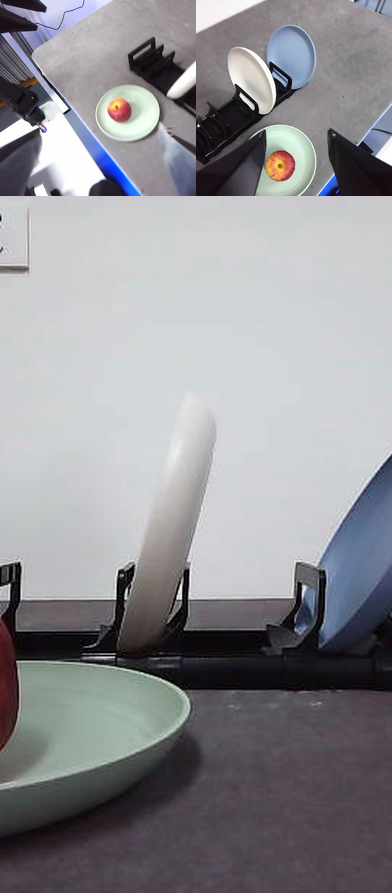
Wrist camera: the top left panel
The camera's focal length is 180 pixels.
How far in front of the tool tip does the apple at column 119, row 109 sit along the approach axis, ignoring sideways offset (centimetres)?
37.5
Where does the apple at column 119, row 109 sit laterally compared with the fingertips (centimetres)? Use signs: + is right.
5.2
